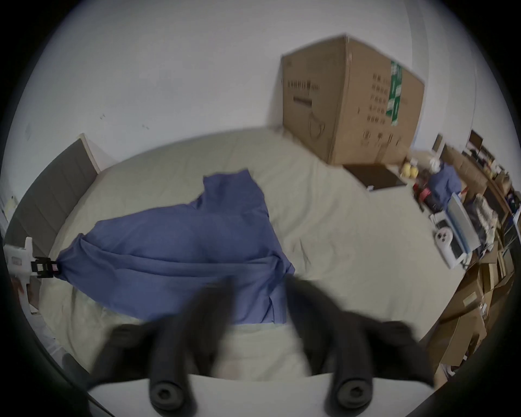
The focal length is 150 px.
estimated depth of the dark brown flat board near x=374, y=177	49 cm
